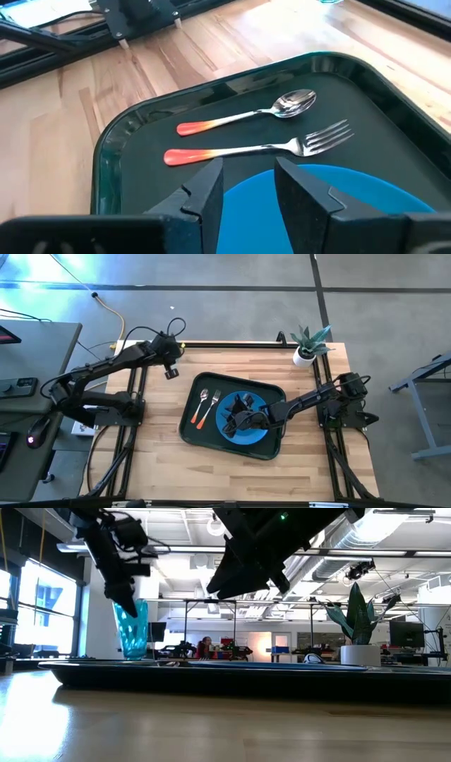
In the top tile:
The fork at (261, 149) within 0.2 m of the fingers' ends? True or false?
true
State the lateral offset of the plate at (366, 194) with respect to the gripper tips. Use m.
right by 0.114 m
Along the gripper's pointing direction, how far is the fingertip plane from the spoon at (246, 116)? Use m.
0.176 m
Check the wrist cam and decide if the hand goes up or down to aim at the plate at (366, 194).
down
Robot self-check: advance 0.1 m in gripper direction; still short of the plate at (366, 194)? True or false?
false
